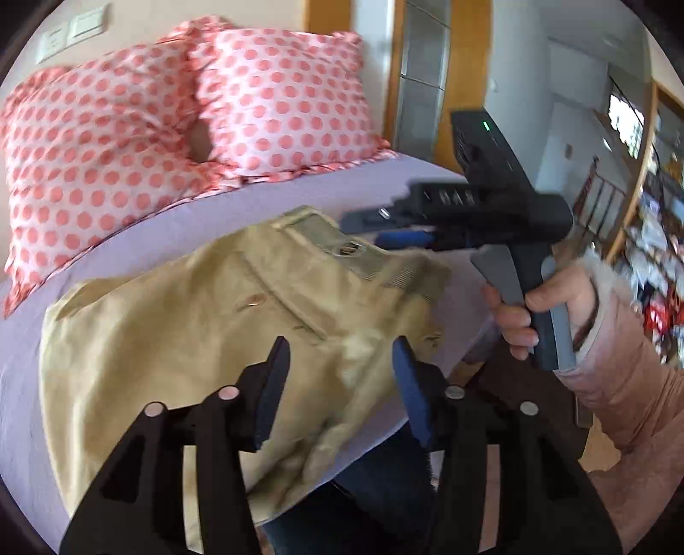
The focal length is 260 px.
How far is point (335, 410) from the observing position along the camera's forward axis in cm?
13.9

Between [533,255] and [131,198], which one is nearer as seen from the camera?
[533,255]

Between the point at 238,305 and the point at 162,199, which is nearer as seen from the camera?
the point at 238,305

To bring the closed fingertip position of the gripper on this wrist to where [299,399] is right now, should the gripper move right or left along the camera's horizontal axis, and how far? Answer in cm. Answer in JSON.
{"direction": "left", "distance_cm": 2.4}

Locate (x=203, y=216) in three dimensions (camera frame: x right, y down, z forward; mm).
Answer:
(-203, -93, 337)

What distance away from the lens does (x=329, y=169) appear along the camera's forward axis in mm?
509

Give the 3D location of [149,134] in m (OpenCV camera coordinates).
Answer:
(-0.345, -0.260, 0.319)

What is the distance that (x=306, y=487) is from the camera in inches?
3.96

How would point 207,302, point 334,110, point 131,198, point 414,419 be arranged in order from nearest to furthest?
point 414,419 < point 207,302 < point 131,198 < point 334,110

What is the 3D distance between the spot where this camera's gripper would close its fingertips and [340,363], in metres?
0.035

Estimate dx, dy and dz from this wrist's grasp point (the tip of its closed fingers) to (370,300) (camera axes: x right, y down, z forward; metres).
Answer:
(0.022, -0.019, 0.065)

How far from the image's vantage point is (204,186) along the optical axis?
39.6 centimetres

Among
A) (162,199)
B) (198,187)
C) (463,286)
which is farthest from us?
(198,187)

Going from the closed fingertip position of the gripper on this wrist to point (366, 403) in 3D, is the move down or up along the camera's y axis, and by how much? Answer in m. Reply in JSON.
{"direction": "down", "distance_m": 0.039}

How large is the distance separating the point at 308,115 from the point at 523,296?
46.7 cm

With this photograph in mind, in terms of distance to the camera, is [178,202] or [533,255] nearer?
[533,255]

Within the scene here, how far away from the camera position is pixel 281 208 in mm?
355

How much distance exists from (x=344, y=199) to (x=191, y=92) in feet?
1.362

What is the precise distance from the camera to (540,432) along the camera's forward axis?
5.1 cm

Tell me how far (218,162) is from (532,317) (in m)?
0.551

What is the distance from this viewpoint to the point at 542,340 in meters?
0.141

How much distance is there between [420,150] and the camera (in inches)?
62.59

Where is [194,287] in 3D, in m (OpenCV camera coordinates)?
(-0.122, 0.006, 0.193)

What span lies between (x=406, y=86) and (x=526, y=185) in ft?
4.978

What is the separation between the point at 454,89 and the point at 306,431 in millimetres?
1925

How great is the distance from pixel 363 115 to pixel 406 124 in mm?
1077

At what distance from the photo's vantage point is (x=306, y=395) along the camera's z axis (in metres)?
0.140
